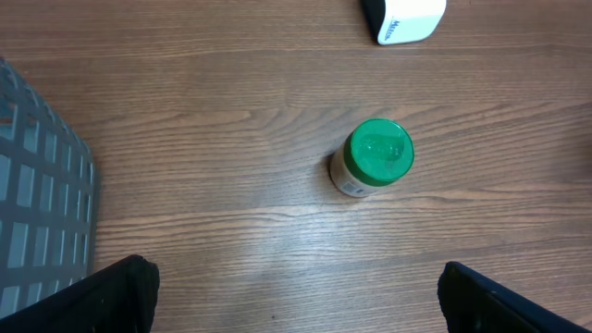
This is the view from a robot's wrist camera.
How far must the end effector move forward until its tips are level with the jar? -> About 19.2 centimeters.
Measure the sideways offset of the jar from the jaws. -> Roughly 7.5 centimeters to the right.
